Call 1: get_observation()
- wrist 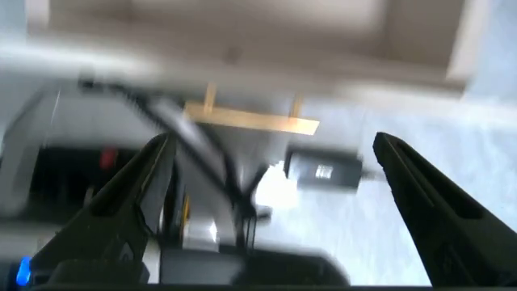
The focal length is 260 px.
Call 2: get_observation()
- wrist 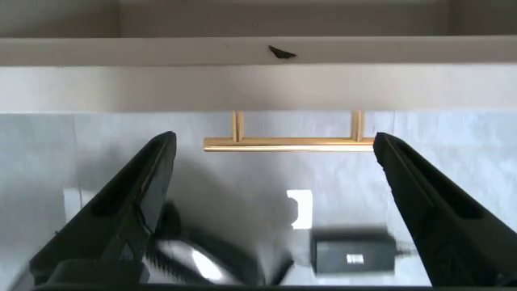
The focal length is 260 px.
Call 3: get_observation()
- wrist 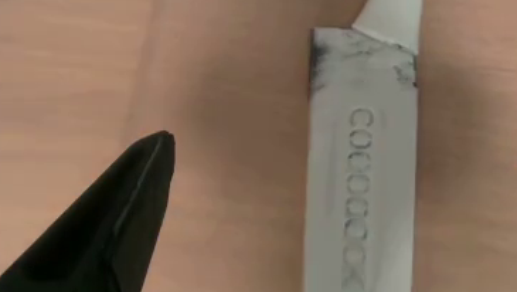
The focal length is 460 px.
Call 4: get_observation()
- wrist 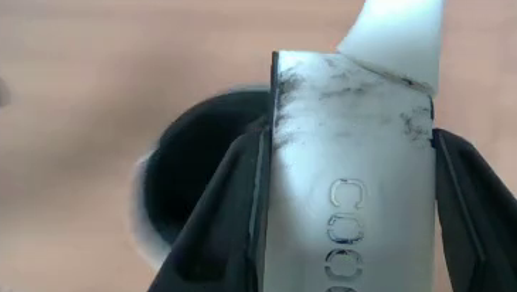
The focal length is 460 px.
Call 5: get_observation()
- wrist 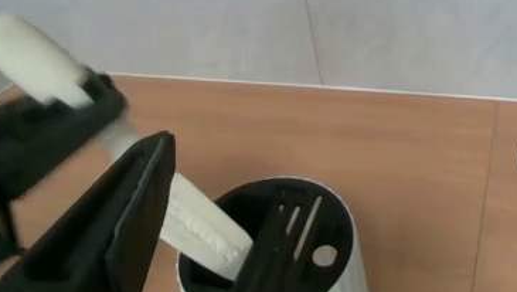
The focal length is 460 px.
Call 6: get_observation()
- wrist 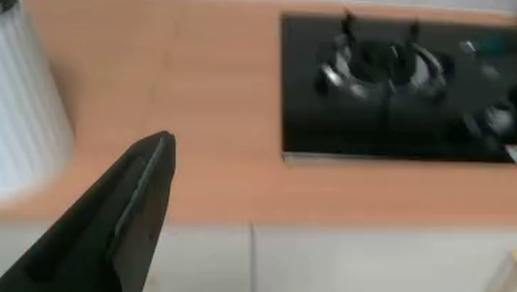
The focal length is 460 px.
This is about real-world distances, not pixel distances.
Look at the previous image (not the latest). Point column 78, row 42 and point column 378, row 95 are 72.7 cm apart.
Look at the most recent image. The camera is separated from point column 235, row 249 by 58.2 cm.
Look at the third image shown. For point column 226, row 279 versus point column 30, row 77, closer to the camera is point column 226, row 279.
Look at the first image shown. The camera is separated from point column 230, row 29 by 35.0 cm.
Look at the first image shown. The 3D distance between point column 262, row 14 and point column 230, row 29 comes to 4.7 cm.
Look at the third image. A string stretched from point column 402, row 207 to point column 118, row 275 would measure 11.6 cm.
